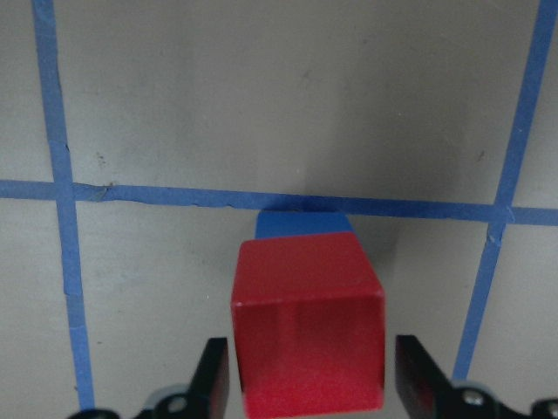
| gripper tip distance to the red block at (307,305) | 4.3 centimeters |
